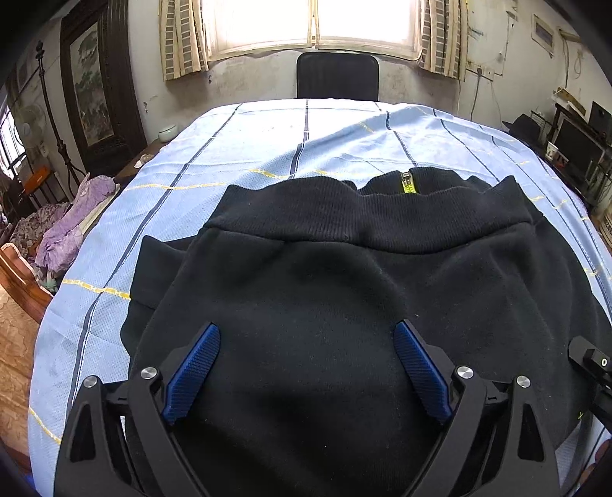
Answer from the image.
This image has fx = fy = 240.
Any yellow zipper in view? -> Yep.
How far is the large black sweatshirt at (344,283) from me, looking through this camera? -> Approximately 116 millimeters.
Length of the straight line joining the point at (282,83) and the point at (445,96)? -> Approximately 894 millimeters.
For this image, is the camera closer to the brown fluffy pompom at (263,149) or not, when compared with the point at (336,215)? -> I can't see the brown fluffy pompom here.
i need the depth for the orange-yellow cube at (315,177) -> I can't find the orange-yellow cube in this picture.
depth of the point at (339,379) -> Approximately 88 millimeters.
